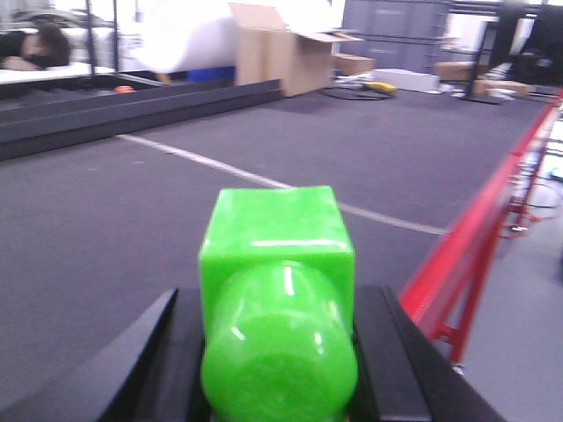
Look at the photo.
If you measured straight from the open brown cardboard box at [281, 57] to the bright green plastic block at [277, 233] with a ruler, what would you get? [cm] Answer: Estimated: 169.6cm.
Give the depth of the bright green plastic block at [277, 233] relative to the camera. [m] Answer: Approximately 0.101m.
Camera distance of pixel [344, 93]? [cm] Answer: The camera is 191.7cm from pixel [344, 93].
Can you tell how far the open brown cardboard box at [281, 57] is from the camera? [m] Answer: The depth is 1.708m.
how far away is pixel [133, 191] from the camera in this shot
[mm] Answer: Its depth is about 859mm.
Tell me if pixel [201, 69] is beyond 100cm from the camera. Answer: Yes
